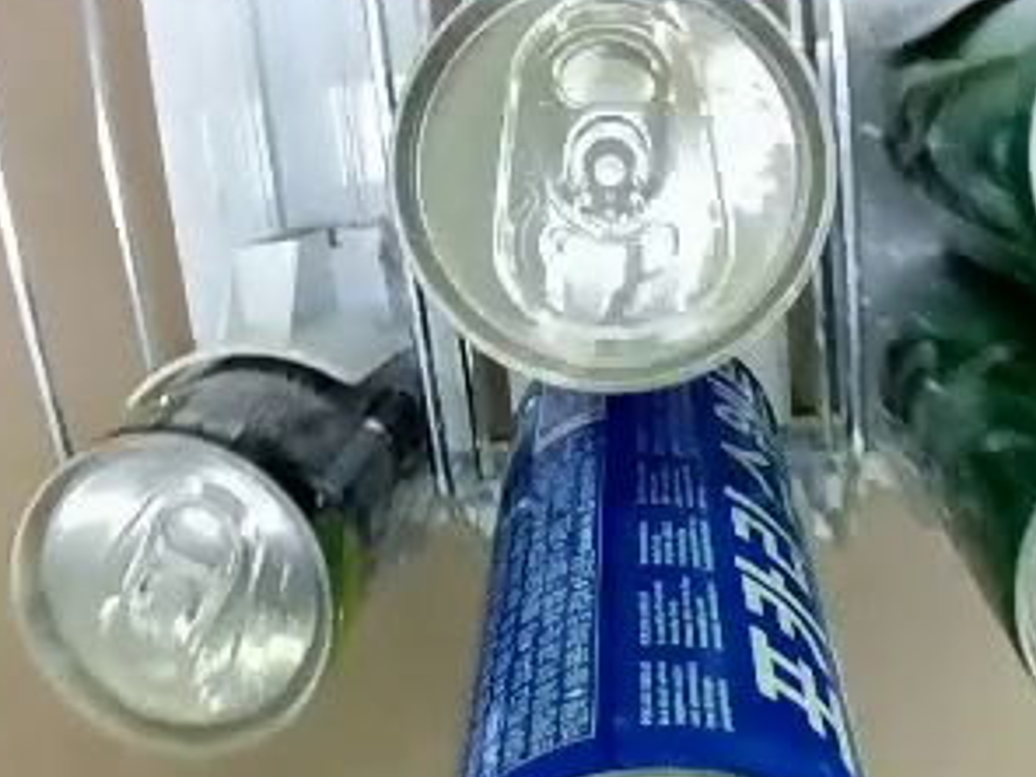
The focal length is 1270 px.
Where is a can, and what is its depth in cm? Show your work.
Location: (610, 169)
Edges: (393, 171), (834, 171)
Span in pixels = 834 - 393 = 441 px
Actual span ~ 5.1 cm
Distance from the camera = focal length * actual span / span in pixels = 1270 * 5.1 / 441 = 14.7 cm
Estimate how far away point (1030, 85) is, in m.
0.137
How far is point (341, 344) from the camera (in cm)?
24.6
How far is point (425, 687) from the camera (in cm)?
33.0
